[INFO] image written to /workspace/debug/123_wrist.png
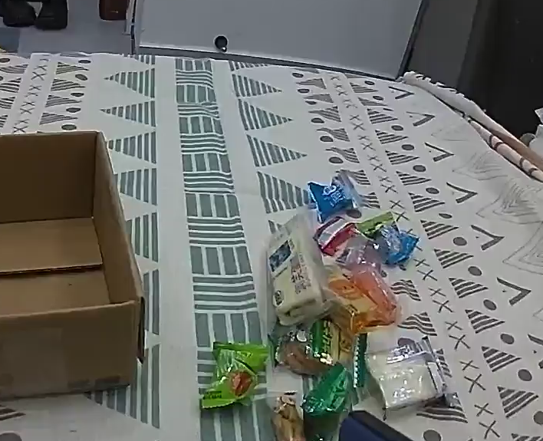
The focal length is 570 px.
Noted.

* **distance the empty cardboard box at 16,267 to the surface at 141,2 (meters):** 1.442
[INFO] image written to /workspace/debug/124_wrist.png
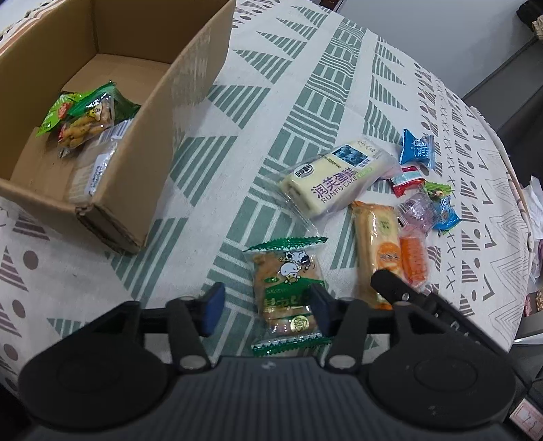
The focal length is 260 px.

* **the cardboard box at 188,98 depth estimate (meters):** 0.147
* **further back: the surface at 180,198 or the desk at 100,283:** surface at 180,198
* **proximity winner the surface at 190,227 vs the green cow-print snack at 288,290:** green cow-print snack at 288,290
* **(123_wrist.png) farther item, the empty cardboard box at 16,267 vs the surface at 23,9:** surface at 23,9
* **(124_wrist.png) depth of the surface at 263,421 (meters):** 0.040
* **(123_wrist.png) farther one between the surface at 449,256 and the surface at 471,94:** surface at 471,94
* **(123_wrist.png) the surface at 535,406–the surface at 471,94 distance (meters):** 0.600
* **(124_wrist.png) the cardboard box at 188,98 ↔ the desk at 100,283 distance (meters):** 0.138
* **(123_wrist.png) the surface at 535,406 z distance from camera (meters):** 0.464
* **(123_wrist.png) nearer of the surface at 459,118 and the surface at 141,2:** surface at 459,118
